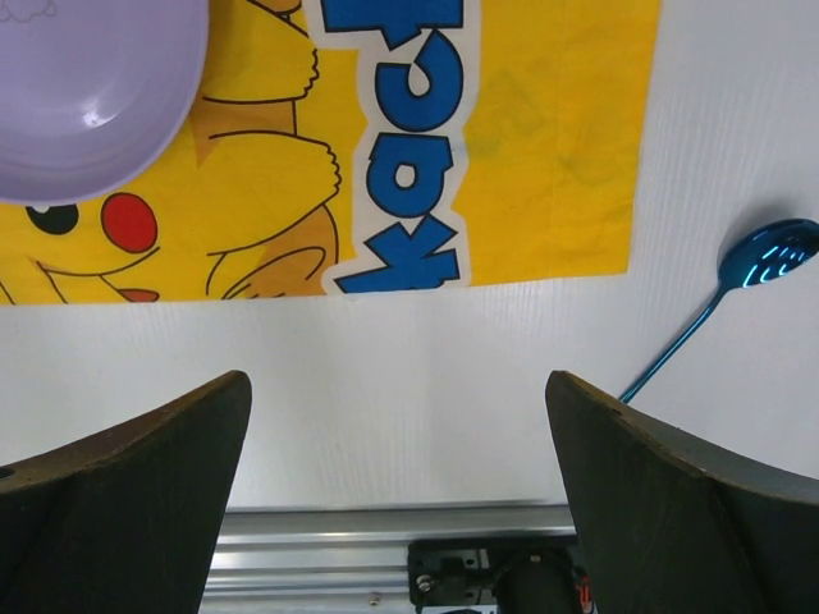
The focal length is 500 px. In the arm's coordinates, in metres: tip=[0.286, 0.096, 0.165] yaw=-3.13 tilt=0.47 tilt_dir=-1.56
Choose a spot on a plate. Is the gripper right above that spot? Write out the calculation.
Plate: at (100, 76)
Going straight down, the gripper lands at: (399, 241)
Error right in the image ≈ -0.149 m
Error up in the image ≈ 0.085 m
Image right, in the arm's axes = (cos(yaw), sin(yaw)) = (cos(-3.13), sin(-3.13)) = (-1.000, -0.012)
Image up, in the arm's axes = (-sin(yaw), cos(yaw)) = (0.012, -1.000)
Move = error right × image right + error up × image up = -0.149 × (-1.000, -0.012) + 0.085 × (0.012, -1.000) = (0.150, -0.083) m
Target = tip + move = (0.286, 0.096) + (0.150, -0.083) = (0.436, 0.013) m
Length of the move = √(0.150² + (-0.083)²) = 0.171 m
Lined up (within 0.02 m)? 0.171 ≥ 0.02, so no
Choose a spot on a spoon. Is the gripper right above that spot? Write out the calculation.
Spoon: at (777, 248)
Going straight down, the gripper lands at: (399, 241)
Error right in the image ≈ 0.207 m
Error up in the image ≈ 0.005 m
Image right, in the arm's axes = (cos(yaw), sin(yaw)) = (cos(-3.13), sin(-3.13)) = (-1.000, -0.012)
Image up, in the arm's axes = (-sin(yaw), cos(yaw)) = (0.012, -1.000)
Move = error right × image right + error up × image up = 0.207 × (-1.000, -0.012) + 0.005 × (0.012, -1.000) = (-0.207, -0.007) m
Target = tip + move = (0.286, 0.096) + (-0.207, -0.007) = (0.079, 0.089) m
Length of the move = √((-0.207)² + (-0.007)²) = 0.207 m
Lined up (within 0.02 m)? 0.207 ≥ 0.02, so no
